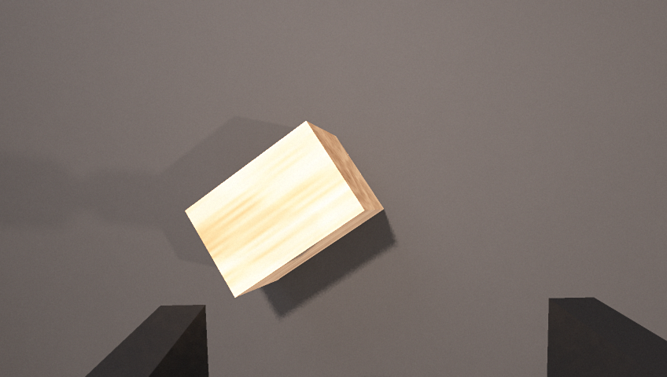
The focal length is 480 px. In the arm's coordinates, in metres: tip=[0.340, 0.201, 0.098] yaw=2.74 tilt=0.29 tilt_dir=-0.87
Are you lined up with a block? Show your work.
Block: pixel (282, 209)
Going straight down, the gripper lands at: (424, 267)
Error right in the image ≈ -0.062 m
Error up in the image ≈ 0.034 m
Image right, in the arm's axes = (cos(yaw), sin(yaw)) = (cos(2.74), sin(2.74)) = (-0.920, 0.391)
Image up, in the arm's axes = (-sin(yaw), cos(yaw)) = (-0.391, -0.920)
Move = error right · image right + error up · image up = -0.062 · (-0.920, 0.391) + 0.034 · (-0.391, -0.920) = (0.044, -0.056) m
Target = tip + move = (0.340, 0.201) + (0.044, -0.056) = (0.384, 0.145) m
Distance to move = √(0.044² + (-0.056)²) = 0.071 m
Lined up (within 0.02 m)? 0.071 ≥ 0.02, so no
